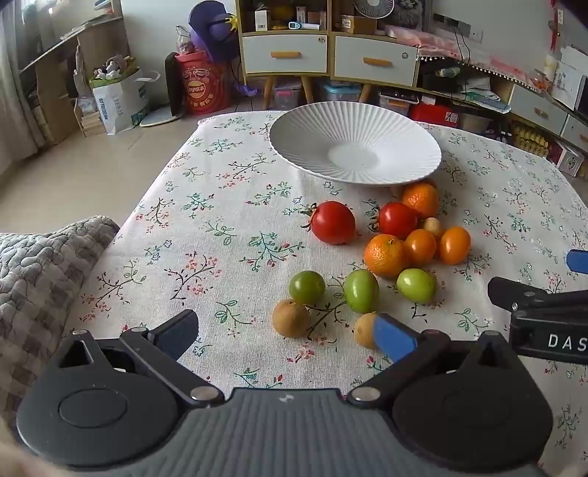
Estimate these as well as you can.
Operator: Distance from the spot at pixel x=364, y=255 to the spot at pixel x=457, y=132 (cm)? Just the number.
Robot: 36.0
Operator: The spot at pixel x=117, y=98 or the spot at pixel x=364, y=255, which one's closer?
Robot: spot at pixel x=364, y=255
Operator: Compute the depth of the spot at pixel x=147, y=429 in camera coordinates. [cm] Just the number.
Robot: 4.3
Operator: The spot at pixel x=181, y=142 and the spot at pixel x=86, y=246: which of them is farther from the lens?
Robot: spot at pixel x=181, y=142
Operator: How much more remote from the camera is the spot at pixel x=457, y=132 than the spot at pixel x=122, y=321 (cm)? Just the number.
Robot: 18.8
